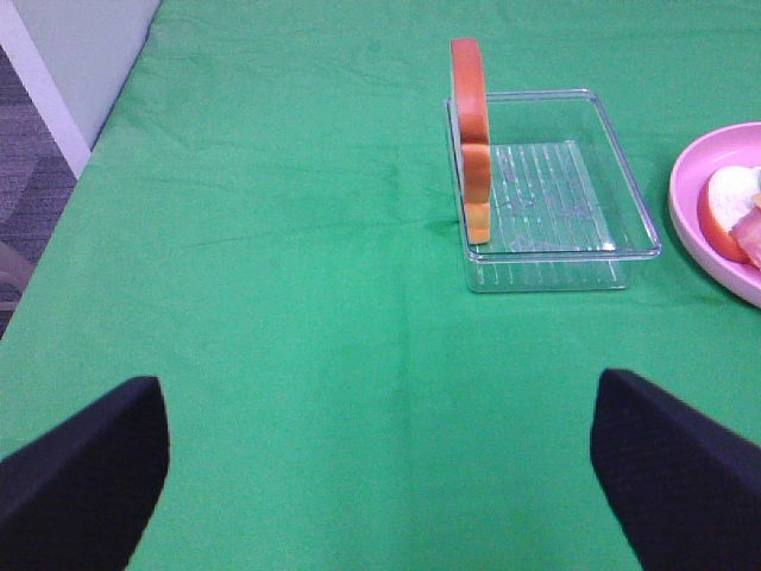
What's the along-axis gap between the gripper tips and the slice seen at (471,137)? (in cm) 29.9
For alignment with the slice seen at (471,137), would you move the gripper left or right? right
